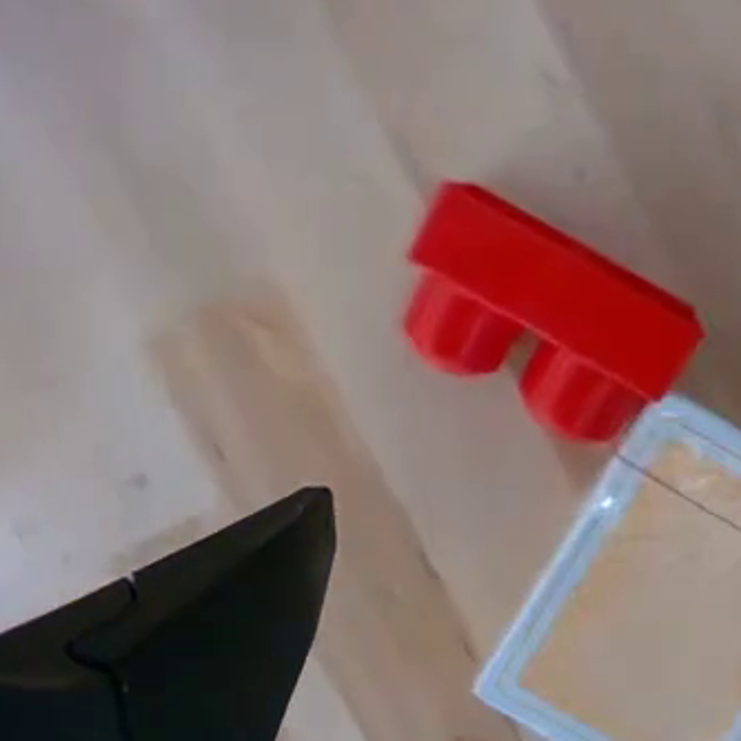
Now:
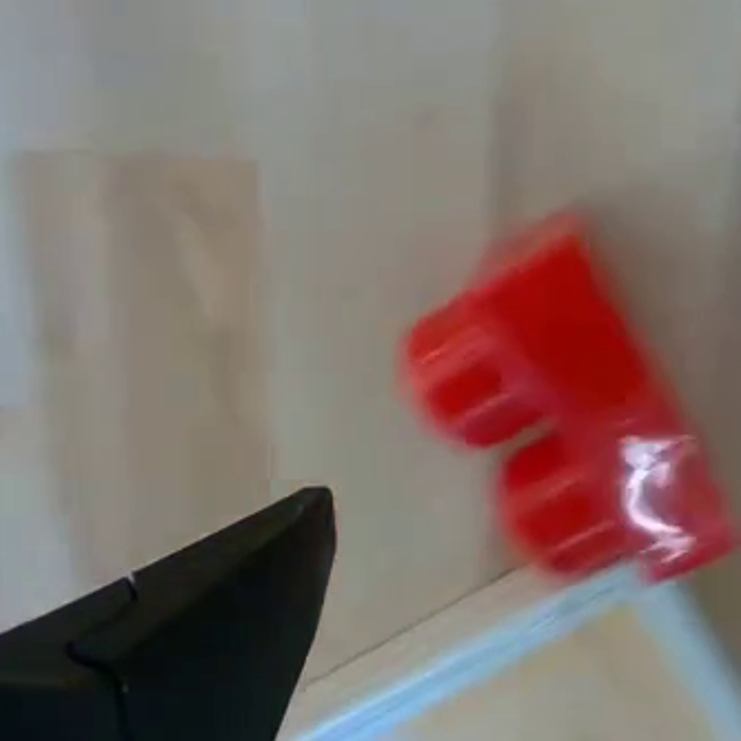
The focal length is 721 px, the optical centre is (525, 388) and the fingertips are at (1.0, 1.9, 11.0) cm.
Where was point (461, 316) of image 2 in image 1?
[425, 285]
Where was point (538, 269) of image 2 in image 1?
[439, 211]
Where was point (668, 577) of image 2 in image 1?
[666, 392]
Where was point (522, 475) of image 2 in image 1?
[533, 379]
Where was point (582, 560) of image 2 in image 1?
[610, 422]
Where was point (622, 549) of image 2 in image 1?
[637, 397]
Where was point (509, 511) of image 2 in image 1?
[539, 411]
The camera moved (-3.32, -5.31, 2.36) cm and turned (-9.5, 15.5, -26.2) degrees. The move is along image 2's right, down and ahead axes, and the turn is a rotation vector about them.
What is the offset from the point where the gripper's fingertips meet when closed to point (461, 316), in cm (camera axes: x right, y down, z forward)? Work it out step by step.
In image 1: (425, 285)
Lens distortion: small
With the camera's turn undone = (425, 285) rotated by (9.5, -15.5, 26.2) degrees = (304, 65)
Disparity in y = 65 − 316 = -251 px
Pixels from centre = 65 − 388 = -323 px
Depth = (focal length × move down − pixels from centre × move ahead) ÷ disparity = (721 × (-5.31) − (-323) × 2.36) ÷ (-251) = (-3828.51 − (-762.28)) ÷ (-251) = -3066.23 ÷ (-251) = 12.2 cm
Right of the camera = (x − centre x) × depth ÷ focal length = (461 − 525) × 12.2 ÷ 721 = -1.1 cm
Down from the camera = (y − centre y) × depth ÷ focal length = (316 − 388) × 12.2 ÷ 721 = -1.2 cm
From the fingertips = (right, down, depth) − fingertips = (-1.1, -1.2, 12.2) − (1.0, 1.9, 11.0) = (-2.1, -3.1, 1.2) cm
Between the fingers? no
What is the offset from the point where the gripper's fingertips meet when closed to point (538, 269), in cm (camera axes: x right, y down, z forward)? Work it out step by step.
In image 1: (439, 211)
Lens distortion: small
With the camera's turn undone = (439, 211) rotated by (9.5, -15.5, 26.2) degrees = (355, -3)
Disparity in y = -3 − 269 = -272 px
Pixels from centre = -3 − 388 = -391 px
Depth = (focal length × move down − pixels from centre × move ahead) ÷ disparity = (721 × (-5.31) − (-391) × 2.36) ÷ (-272) = (-3828.51 − (-922.76)) ÷ (-272) = -2905.75 ÷ (-272) = 10.7 cm
Right of the camera = (x − centre x) × depth ÷ focal length = (538 − 525) × 10.7 ÷ 721 = 0.2 cm
Down from the camera = (y − centre y) × depth ÷ focal length = (269 − 388) × 10.7 ÷ 721 = -1.8 cm
From the fingertips = (right, down, depth) − fingertips = (0.2, -1.8, 10.7) − (1.0, 1.9, 11.0) = (-0.8, -3.7, -0.3) cm
Between the fingers? no
